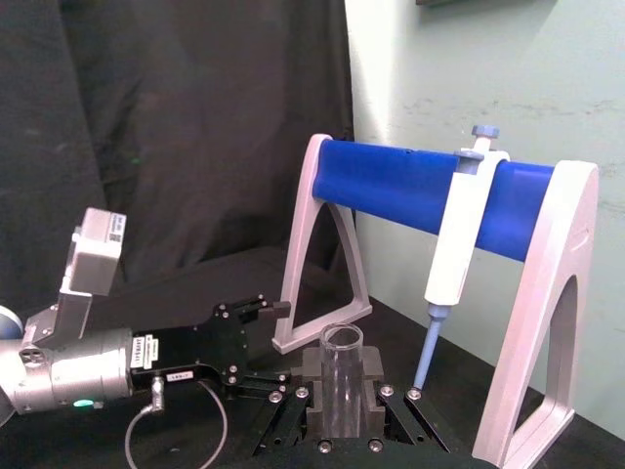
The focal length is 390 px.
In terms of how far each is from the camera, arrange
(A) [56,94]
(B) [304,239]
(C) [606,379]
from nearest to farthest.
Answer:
1. (B) [304,239]
2. (A) [56,94]
3. (C) [606,379]

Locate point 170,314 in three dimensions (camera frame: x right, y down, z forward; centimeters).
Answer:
(-22.8, 12.7, 62.0)

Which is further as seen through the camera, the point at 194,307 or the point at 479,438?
the point at 194,307

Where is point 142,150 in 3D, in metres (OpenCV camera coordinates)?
(-0.296, -0.148, 0.669)

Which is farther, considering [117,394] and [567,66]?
[567,66]

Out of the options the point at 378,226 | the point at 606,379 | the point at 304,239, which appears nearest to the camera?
the point at 304,239

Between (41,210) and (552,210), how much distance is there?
694 mm

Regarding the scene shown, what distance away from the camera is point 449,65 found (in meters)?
0.738

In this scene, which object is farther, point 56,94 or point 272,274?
point 272,274

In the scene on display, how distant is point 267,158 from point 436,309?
0.566 meters

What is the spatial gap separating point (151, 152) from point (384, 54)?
54.7 centimetres

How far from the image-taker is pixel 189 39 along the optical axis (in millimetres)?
652

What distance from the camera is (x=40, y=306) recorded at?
65.1cm

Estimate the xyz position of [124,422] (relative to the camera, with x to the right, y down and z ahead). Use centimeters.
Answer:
(-20.0, 20.1, 40.8)

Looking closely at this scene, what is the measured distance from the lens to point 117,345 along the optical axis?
1.025 feet

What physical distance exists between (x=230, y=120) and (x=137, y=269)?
1.094 ft

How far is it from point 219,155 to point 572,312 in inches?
24.34

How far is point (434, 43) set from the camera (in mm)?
753

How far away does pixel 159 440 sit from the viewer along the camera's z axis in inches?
15.14

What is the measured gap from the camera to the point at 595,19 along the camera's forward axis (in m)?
0.541

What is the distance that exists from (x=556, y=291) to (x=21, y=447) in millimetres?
507

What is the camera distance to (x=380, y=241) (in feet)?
3.395

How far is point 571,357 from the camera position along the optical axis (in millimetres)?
341
